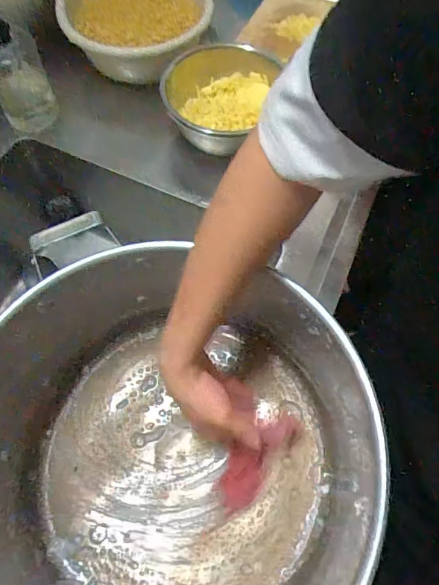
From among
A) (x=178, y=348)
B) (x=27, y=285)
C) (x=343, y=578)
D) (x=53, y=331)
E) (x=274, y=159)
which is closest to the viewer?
(x=274, y=159)

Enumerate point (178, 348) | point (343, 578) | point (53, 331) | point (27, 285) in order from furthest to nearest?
point (27, 285) → point (53, 331) → point (343, 578) → point (178, 348)

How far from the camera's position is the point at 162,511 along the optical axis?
19.41 inches

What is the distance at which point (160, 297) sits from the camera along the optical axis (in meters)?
0.530

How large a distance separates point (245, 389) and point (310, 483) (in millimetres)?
127

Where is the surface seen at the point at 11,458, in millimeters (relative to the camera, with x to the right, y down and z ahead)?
(-244, 195, 501)

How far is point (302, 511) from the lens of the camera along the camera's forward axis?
48.3cm

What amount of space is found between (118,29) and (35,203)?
1.185 ft

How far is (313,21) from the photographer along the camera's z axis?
0.836 metres

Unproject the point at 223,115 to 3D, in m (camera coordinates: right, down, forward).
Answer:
(0.006, -0.300, 0.708)

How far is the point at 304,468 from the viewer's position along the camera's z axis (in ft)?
1.640

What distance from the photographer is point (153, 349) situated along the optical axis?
0.576 metres

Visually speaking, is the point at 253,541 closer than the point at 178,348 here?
No

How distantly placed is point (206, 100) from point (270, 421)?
1.849 ft

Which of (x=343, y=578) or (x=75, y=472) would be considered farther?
(x=75, y=472)

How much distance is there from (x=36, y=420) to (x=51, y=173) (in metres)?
0.468

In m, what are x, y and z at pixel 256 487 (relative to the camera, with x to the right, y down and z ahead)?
(0.043, 0.224, 0.497)

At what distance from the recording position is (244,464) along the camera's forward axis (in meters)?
0.508

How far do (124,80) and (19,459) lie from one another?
641mm

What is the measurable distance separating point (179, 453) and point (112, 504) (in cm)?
9.3

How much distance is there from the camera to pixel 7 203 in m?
0.821

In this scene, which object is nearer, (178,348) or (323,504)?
(178,348)

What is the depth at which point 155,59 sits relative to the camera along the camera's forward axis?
2.311 feet
